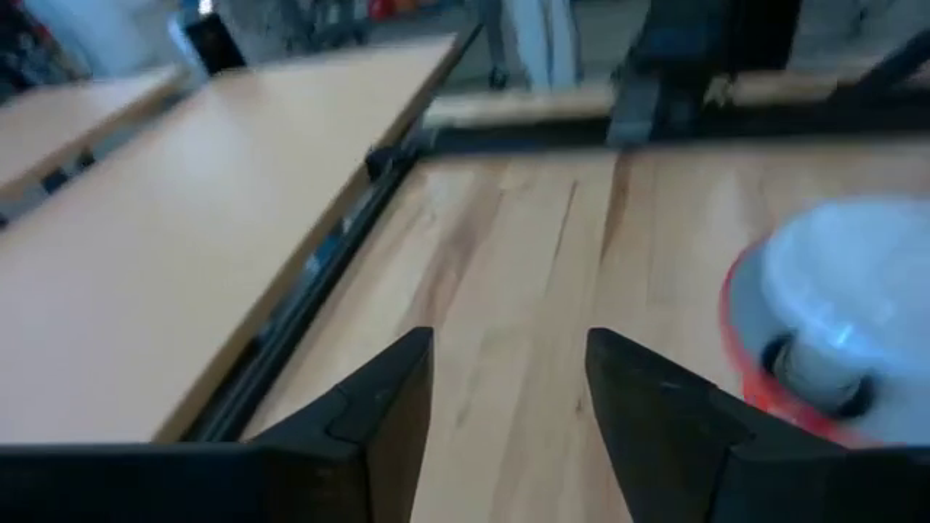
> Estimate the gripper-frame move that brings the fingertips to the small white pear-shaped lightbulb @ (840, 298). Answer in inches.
5.7 in right, then 1.0 in down, then 3.3 in forward
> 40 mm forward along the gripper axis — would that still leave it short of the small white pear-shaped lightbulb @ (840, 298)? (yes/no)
yes
